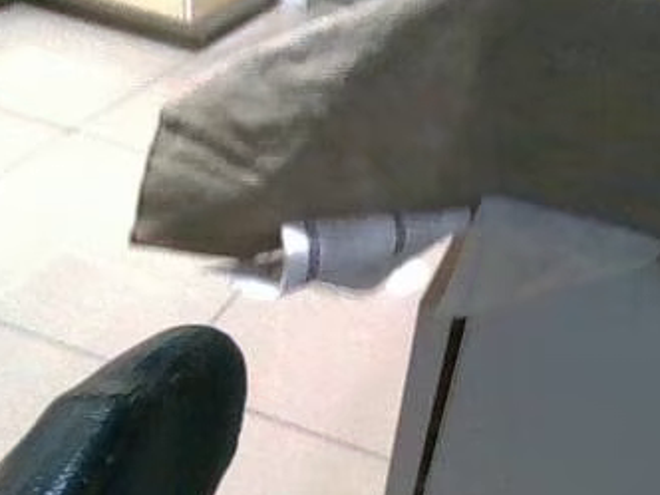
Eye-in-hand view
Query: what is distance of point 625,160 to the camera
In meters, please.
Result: 0.268 meters
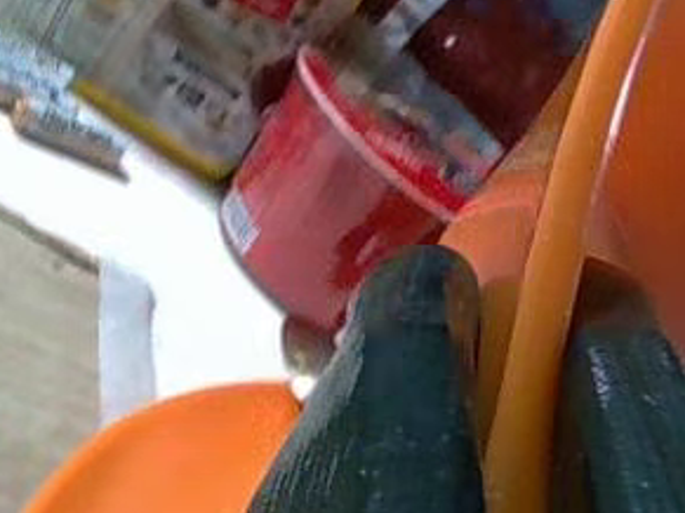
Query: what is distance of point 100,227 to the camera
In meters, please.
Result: 0.376 meters
